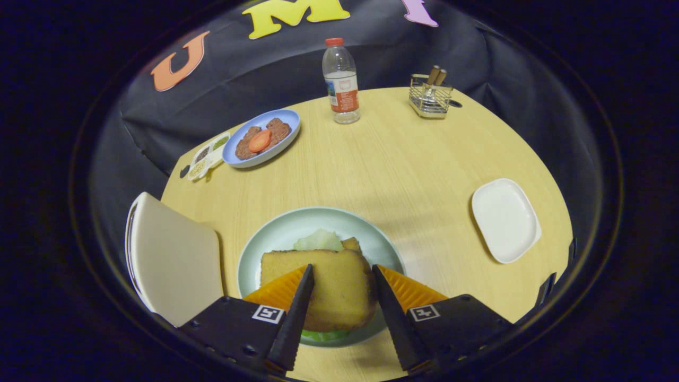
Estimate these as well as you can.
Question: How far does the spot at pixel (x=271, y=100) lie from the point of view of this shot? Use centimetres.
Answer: 51.4 cm

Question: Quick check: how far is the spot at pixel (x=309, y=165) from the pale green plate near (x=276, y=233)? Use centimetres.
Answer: 15.1 cm

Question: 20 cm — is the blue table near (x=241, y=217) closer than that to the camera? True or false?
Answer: This image doesn't seem to have a blue table in it.

